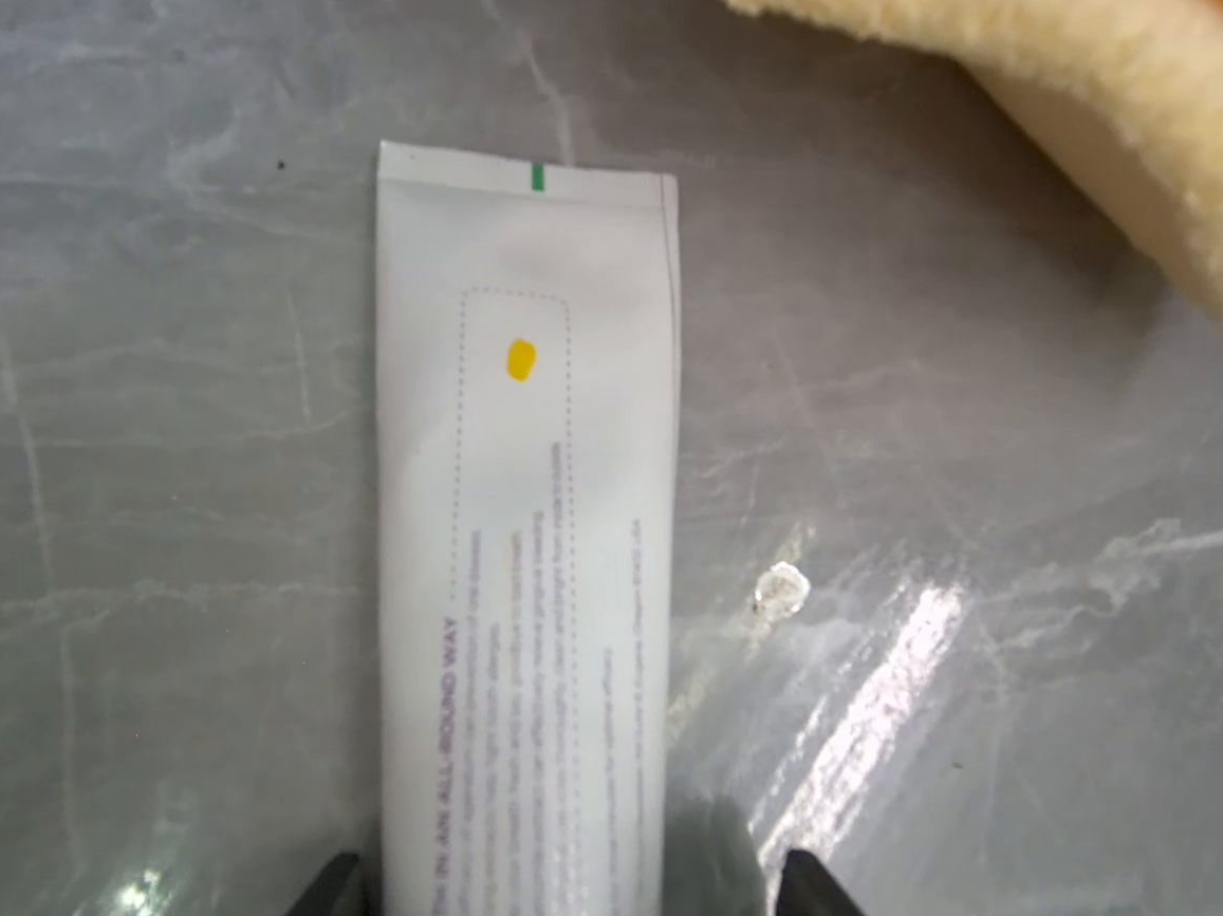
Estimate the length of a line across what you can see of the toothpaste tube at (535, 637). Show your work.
True size ≈ 4.2 cm
Opposite edges: (378, 637), (668, 637)
Size in the image = 668 - 378 = 290 px
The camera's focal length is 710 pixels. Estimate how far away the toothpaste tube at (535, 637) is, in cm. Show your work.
Depth = focal length · true size / size in the image = 710 · 4.2 / 290 = 10.3 cm
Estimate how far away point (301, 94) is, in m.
0.119
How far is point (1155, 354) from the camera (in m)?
0.126
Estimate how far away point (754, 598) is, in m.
0.111
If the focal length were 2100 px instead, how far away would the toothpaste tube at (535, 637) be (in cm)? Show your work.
Depth = focal length · true size / size in the image = 2100 · 4.2 / 290 = 30.4 cm
